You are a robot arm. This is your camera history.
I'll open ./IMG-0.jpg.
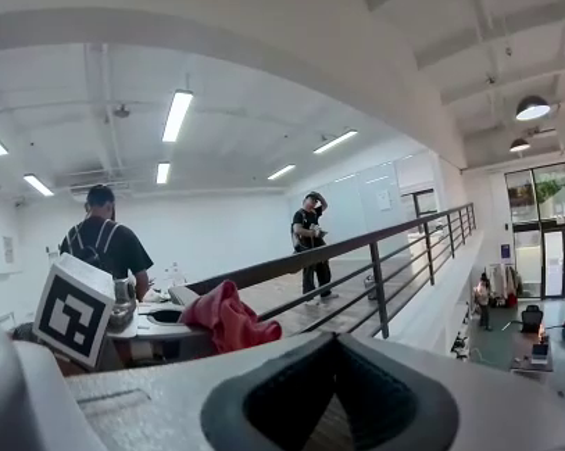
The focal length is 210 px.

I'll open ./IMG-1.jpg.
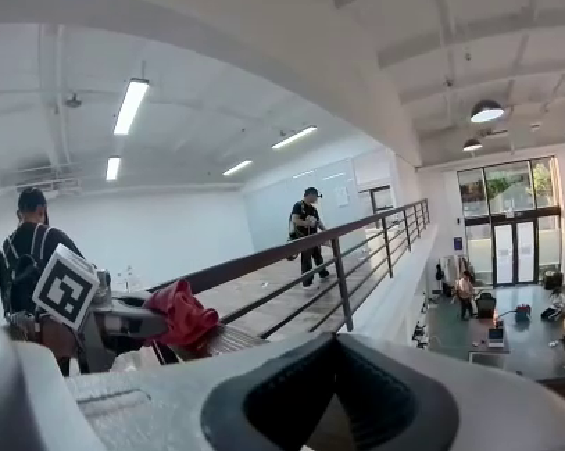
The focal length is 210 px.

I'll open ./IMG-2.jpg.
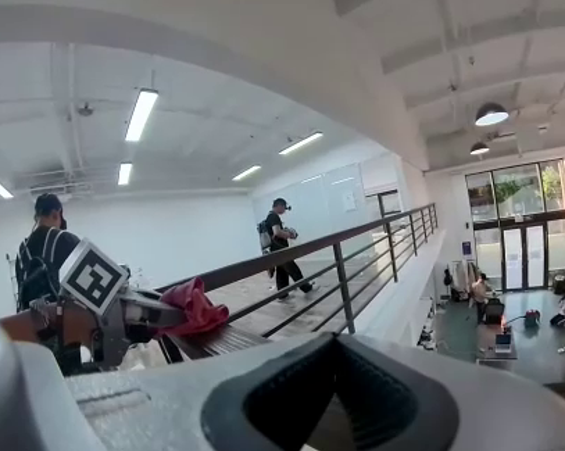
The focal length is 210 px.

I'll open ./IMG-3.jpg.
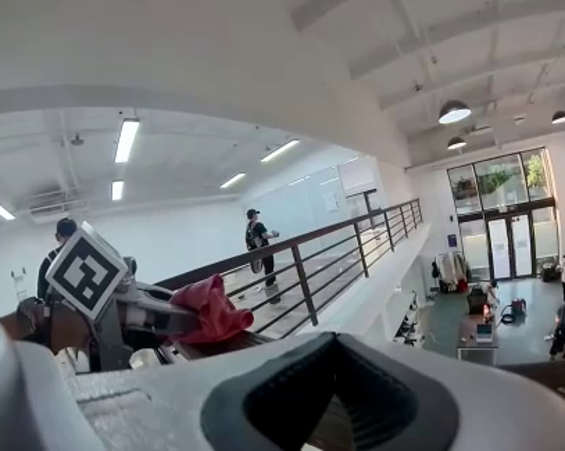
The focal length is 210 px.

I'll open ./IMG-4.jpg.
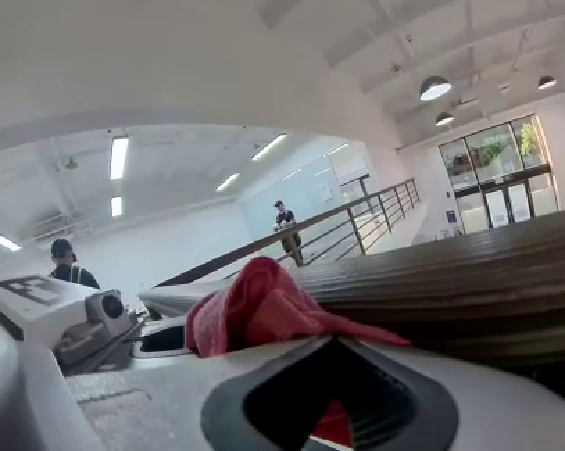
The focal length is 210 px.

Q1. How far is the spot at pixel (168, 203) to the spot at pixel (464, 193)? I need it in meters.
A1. It comes to 9.36m.

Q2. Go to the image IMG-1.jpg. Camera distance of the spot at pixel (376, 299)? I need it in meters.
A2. The camera is 1.95m from the spot at pixel (376, 299).

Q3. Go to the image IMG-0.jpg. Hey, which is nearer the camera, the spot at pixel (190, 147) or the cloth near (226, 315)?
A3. The cloth near (226, 315).

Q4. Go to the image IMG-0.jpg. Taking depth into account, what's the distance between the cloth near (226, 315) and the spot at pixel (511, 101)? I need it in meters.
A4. Approximately 6.57m.

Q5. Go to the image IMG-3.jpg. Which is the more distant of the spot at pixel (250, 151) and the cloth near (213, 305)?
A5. The spot at pixel (250, 151) is further away.

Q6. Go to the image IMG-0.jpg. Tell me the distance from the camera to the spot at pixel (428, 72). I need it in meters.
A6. The camera is 2.68m from the spot at pixel (428, 72).

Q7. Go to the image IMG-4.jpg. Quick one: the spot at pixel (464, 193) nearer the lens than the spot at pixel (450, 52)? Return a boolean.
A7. False

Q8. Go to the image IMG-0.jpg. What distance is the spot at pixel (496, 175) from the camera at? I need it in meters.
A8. It's 4.09m away.

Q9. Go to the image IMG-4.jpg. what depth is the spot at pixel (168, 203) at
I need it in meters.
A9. 6.28m or so.

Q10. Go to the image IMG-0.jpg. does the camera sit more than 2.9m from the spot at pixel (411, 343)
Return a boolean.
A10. False

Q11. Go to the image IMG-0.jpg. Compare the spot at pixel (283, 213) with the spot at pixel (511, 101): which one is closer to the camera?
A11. The nearer one is the spot at pixel (511, 101).

